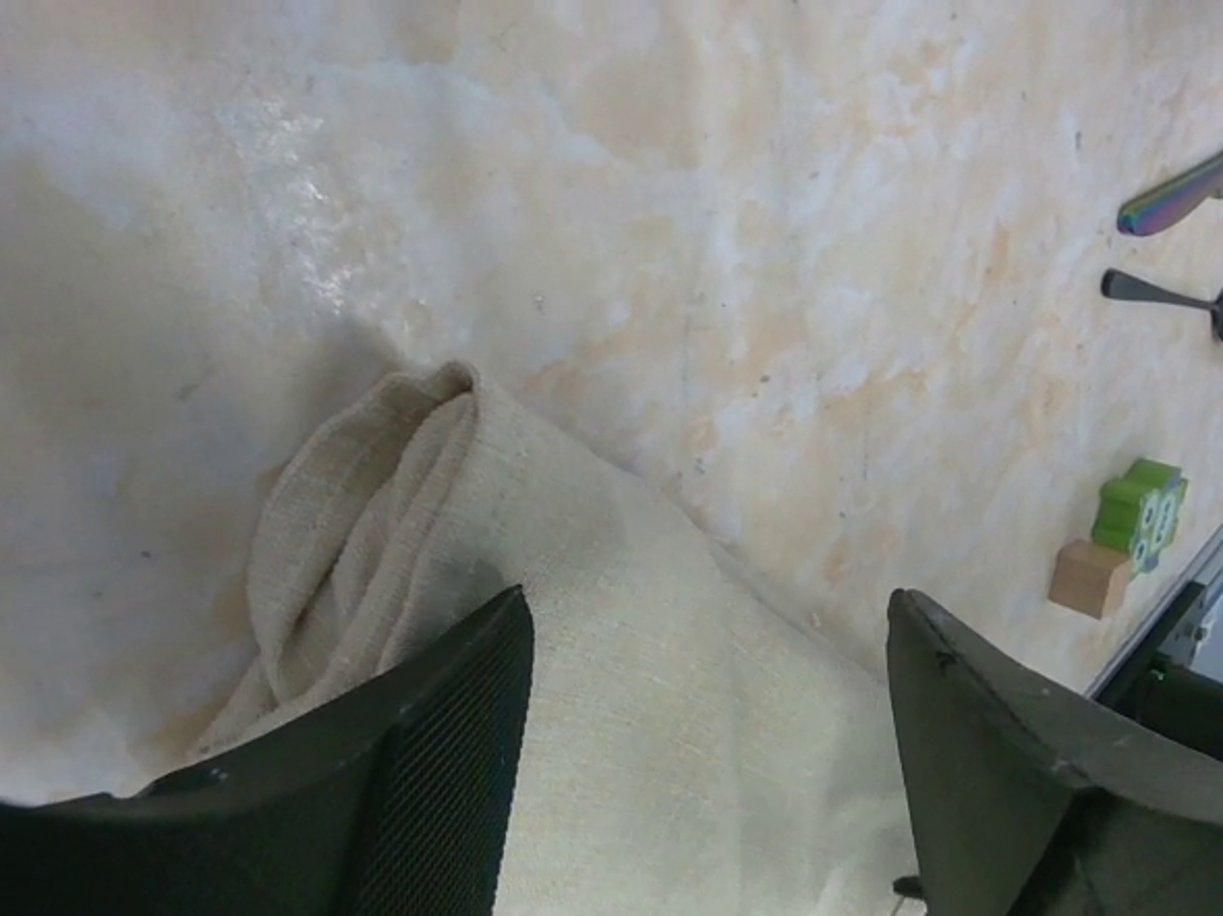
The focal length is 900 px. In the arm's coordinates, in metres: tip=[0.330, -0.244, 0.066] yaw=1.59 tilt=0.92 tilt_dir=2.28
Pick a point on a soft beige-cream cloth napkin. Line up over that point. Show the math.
Soft beige-cream cloth napkin: at (712, 782)
Spot straight below the gripper: (599, 564)
Gap right in the image ≈ 0.036 m
Gap up in the image ≈ -0.071 m
Image right, in the arm's axes = (cos(yaw), sin(yaw)) = (cos(1.59), sin(1.59)) = (-0.019, 1.000)
Image up, in the arm's axes = (-sin(yaw), cos(yaw)) = (-1.000, -0.019)
Move = gap right × image right + gap up × image up = 0.036 × (-0.019, 1.000) + (-0.071) × (-1.000, -0.019) = (0.070, 0.037) m
Goal = tip + move = (0.330, -0.244) + (0.070, 0.037) = (0.400, -0.207) m
Distance to move = √(0.070² + 0.037²) = 0.079 m
Lined up before moving (within 0.02 m)? 0.079 ≥ 0.02, so no
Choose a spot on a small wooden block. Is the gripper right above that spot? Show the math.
Small wooden block: at (1089, 581)
Spot straight below the gripper: (599, 564)
Gap right in the image ≈ 0.280 m
Gap up in the image ≈ -0.097 m
Image right, in the arm's axes = (cos(yaw), sin(yaw)) = (cos(1.59), sin(1.59)) = (-0.019, 1.000)
Image up, in the arm's axes = (-sin(yaw), cos(yaw)) = (-1.000, -0.019)
Move = gap right × image right + gap up × image up = 0.280 × (-0.019, 1.000) + (-0.097) × (-1.000, -0.019) = (0.092, 0.282) m
Goal = tip + move = (0.330, -0.244) + (0.092, 0.282) = (0.422, 0.038) m
Distance to move = √(0.092² + 0.282²) = 0.297 m
Lined up (within 0.02 m)? 0.297 ≥ 0.02, so no
